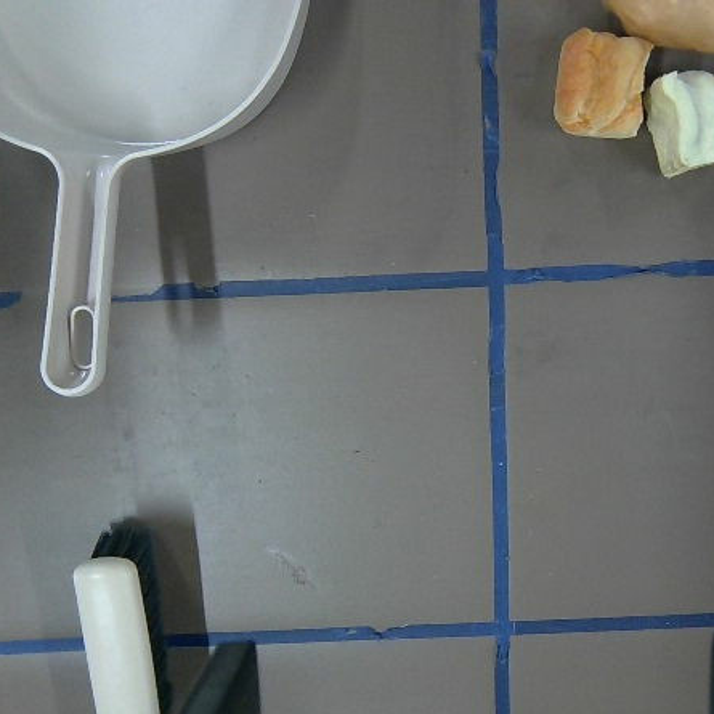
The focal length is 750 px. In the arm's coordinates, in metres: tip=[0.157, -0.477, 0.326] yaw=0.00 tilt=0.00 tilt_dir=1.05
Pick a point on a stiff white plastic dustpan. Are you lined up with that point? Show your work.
Stiff white plastic dustpan: pixel (93, 84)
Where the gripper would land: (442, 419)
Offset right in the image ≈ -0.209 m
Offset up in the image ≈ 0.212 m
Image right, in the arm's axes = (cos(yaw), sin(yaw)) = (cos(0.00), sin(0.00)) = (1.000, 0.000)
Image up, in the arm's axes = (-sin(yaw), cos(yaw)) = (0.000, 1.000)
Move = offset right × image right + offset up × image up = -0.209 × (1.000, 0.000) + 0.212 × (0.000, 1.000) = (-0.209, 0.212) m
Target = tip + move = (0.157, -0.477) + (-0.209, 0.212) = (-0.052, -0.265) m
Distance to move = √((-0.209)² + 0.212²) = 0.298 m
Lined up (within 0.02 m)? 0.298 ≥ 0.02, so no
